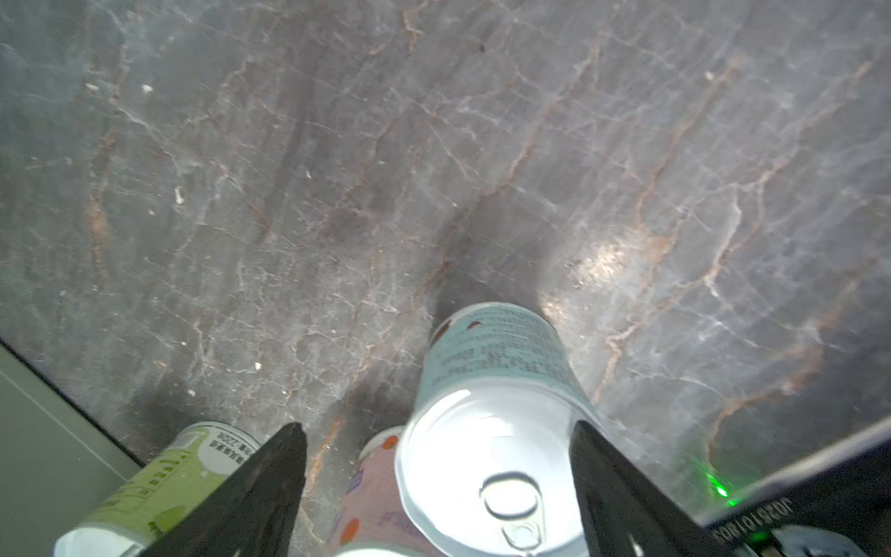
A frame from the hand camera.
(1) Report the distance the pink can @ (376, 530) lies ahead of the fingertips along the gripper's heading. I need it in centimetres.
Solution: Counting only the direction the gripper points, the pink can @ (376, 530) is ahead of the jaw tips by 0.6 centimetres.
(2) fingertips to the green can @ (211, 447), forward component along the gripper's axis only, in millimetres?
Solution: Moving straight along its axis, the tool tip reaches the level of the green can @ (211, 447) after 57 millimetres.
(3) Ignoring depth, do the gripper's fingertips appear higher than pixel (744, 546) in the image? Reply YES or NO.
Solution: YES.
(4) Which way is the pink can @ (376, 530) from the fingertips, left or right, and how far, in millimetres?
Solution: Measured left/right from the fingertips, the pink can @ (376, 530) sits 24 millimetres left.
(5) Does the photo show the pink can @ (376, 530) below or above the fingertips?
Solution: In the photo, the pink can @ (376, 530) is below the fingertips.
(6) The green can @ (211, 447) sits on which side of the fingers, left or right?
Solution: Aligning the TCP with the green can @ (211, 447) requires a shift to the left.
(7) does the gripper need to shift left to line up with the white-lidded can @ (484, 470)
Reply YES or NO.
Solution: NO
